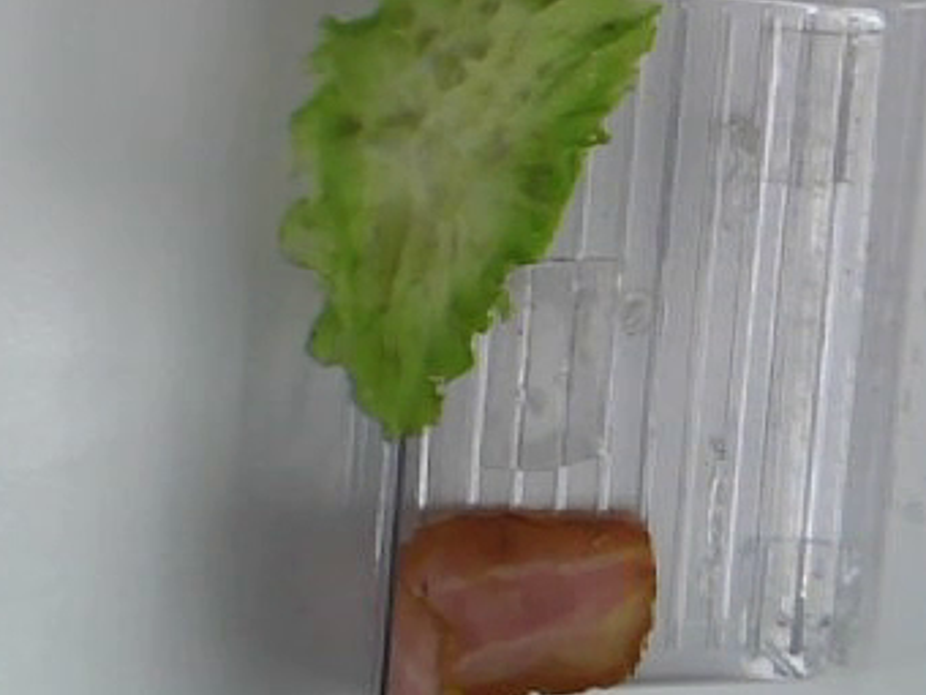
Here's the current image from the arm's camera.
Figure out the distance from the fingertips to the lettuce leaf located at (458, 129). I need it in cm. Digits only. 14.8
